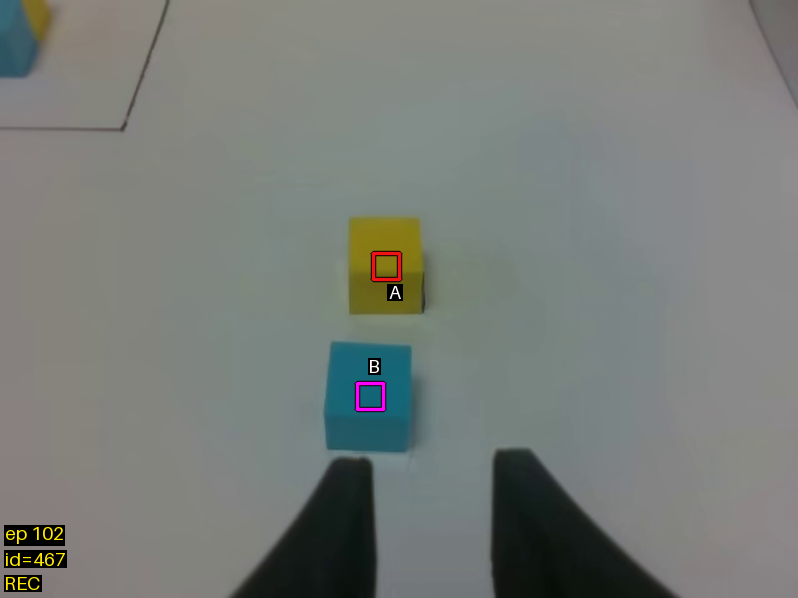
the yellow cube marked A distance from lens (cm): 40.6
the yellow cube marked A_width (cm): 4.1
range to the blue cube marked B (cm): 36.0
